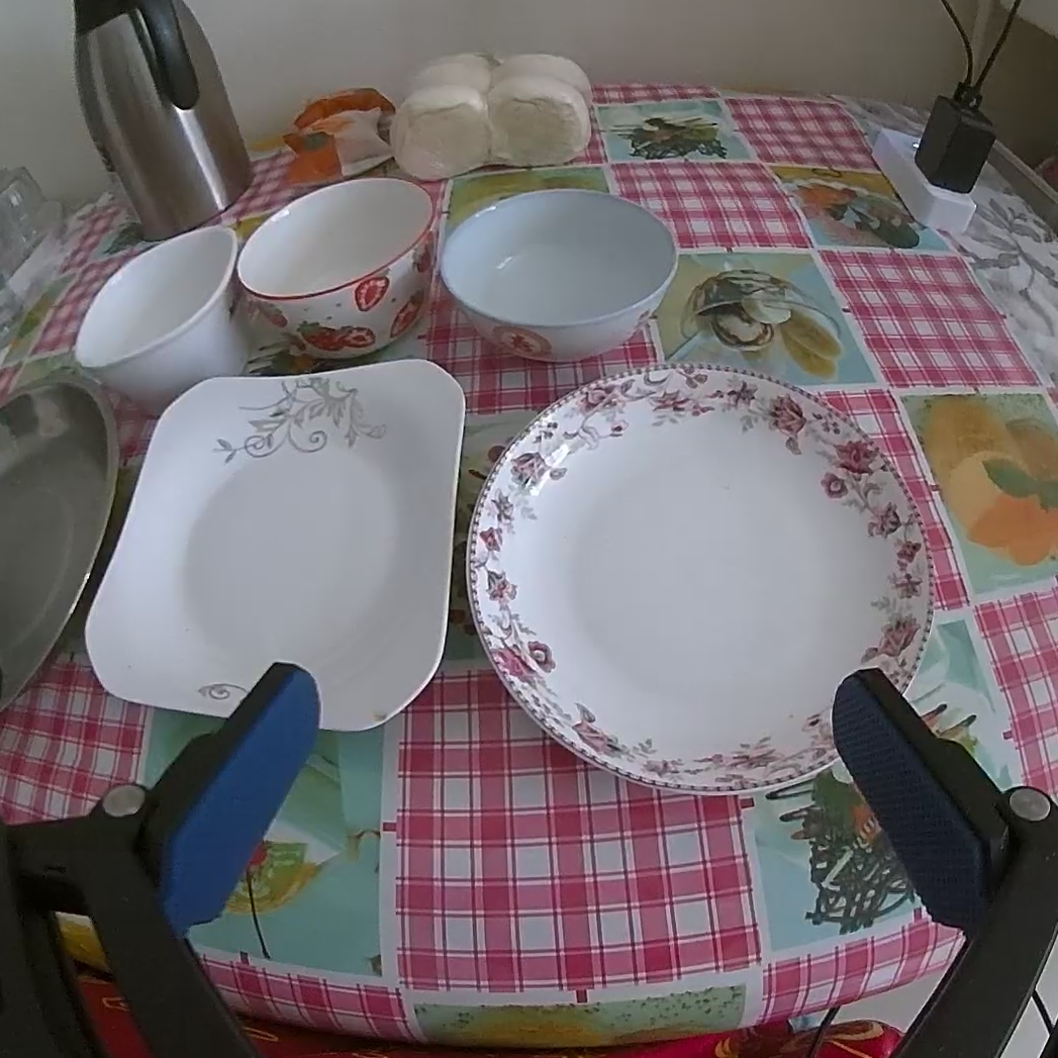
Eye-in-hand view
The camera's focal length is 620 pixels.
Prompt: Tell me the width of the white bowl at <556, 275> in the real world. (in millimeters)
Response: The white bowl at <556, 275> is approximately 111 millimeters in width.

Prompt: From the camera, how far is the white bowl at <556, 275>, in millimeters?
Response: In camera coordinates, the white bowl at <556, 275> has a depth of 313 millimeters.

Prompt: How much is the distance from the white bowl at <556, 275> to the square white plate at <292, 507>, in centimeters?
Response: The straight-line distance between the white bowl at <556, 275> and the square white plate at <292, 507> is 17.7 centimeters.

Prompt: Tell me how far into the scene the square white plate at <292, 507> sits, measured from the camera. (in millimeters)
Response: The square white plate at <292, 507> is at a depth of 266 millimeters.

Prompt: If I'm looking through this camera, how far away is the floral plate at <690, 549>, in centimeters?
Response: The floral plate at <690, 549> appears at a camera distance of 25.0 centimeters.

